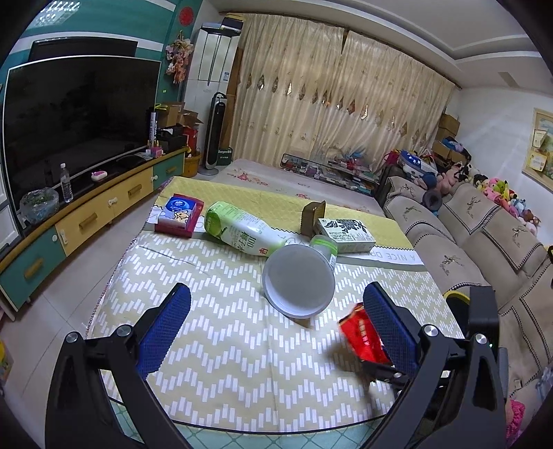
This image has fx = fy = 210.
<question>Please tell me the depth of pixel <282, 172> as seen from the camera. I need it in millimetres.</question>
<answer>2482</answer>
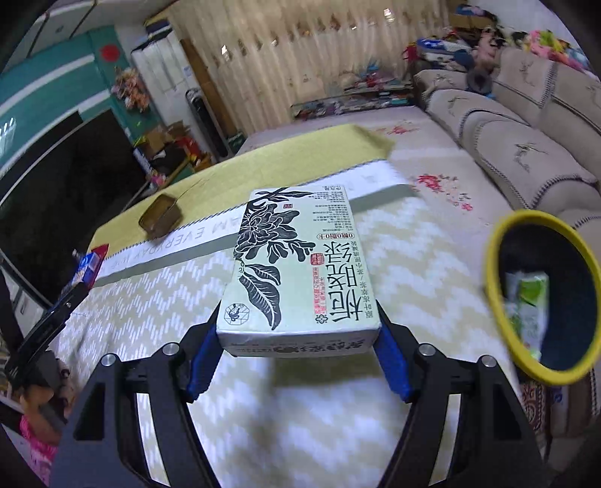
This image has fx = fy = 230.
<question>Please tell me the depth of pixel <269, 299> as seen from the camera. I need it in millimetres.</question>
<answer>103</answer>
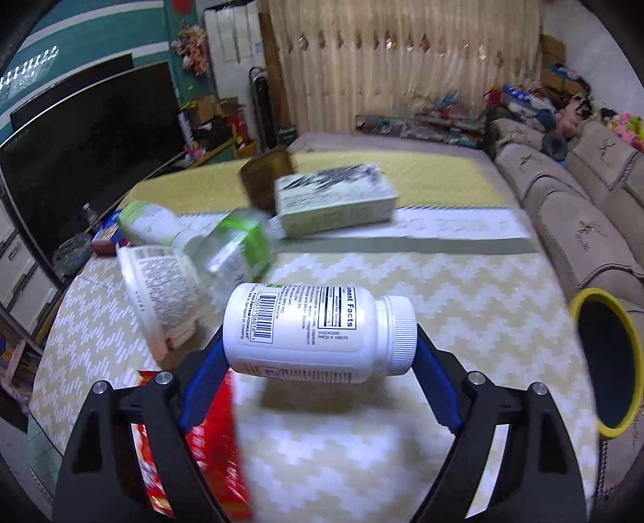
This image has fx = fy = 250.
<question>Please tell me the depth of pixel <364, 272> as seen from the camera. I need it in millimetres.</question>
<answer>210</answer>
